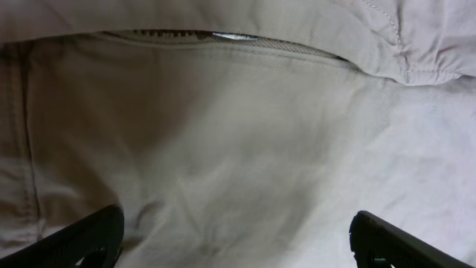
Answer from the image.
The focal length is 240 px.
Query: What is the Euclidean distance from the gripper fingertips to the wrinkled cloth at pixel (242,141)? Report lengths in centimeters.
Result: 3.7
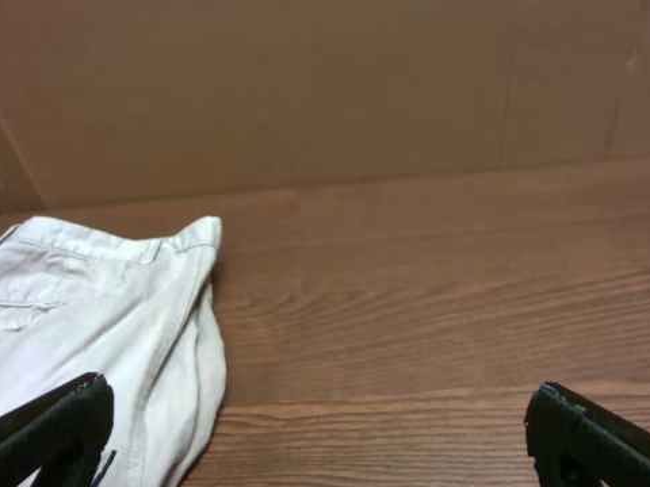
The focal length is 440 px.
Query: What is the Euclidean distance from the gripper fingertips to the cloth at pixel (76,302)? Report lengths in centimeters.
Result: 30.1
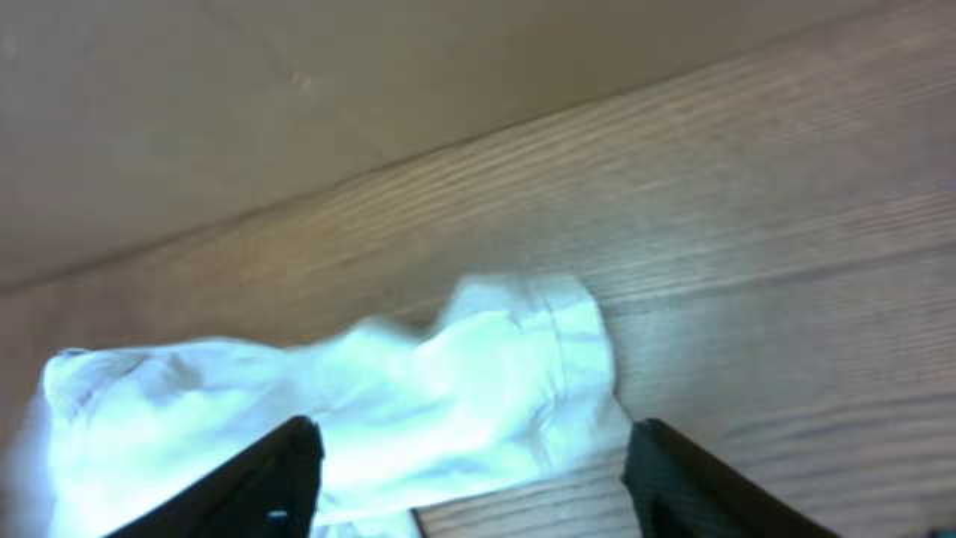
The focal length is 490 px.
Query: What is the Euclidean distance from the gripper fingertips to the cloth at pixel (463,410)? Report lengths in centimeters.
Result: 24.7
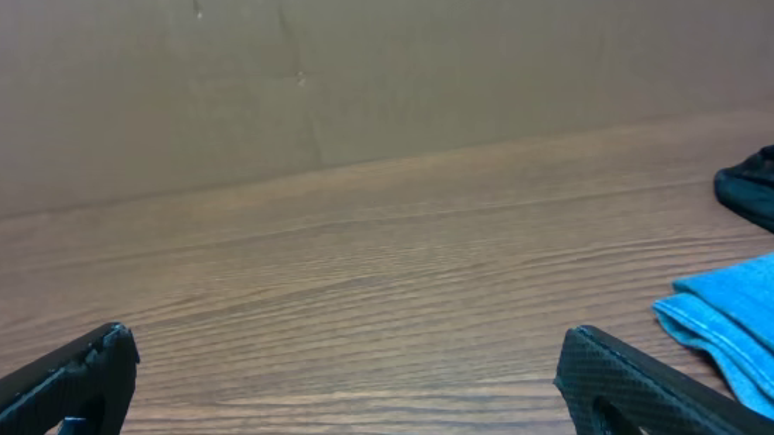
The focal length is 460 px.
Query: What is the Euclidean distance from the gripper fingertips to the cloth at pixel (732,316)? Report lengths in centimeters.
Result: 29.0
